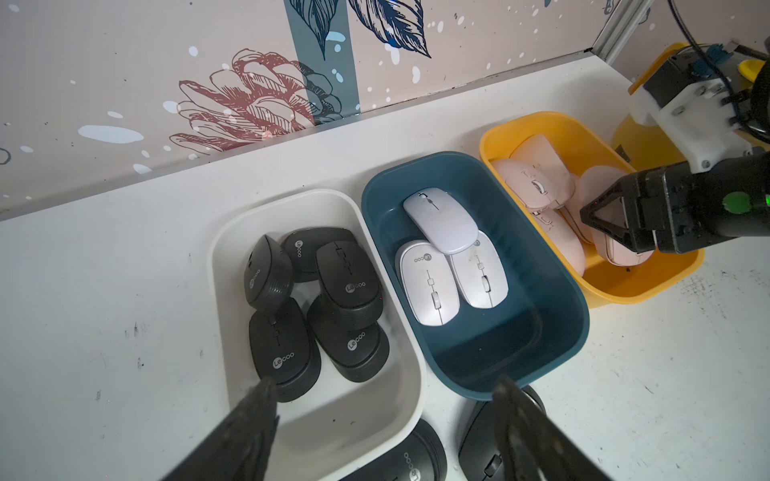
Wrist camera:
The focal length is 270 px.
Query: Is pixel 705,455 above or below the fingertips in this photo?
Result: below
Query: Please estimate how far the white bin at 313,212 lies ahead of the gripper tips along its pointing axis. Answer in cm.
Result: 24.5 cm
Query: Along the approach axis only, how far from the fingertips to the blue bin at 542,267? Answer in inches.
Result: 7.2 in
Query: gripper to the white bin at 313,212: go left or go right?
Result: left
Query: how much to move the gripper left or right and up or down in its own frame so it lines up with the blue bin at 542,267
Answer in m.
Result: right 0.172 m, down 0.073 m
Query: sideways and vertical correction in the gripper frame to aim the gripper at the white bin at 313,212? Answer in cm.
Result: left 8.5 cm, down 3.8 cm
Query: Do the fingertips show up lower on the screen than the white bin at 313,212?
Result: yes
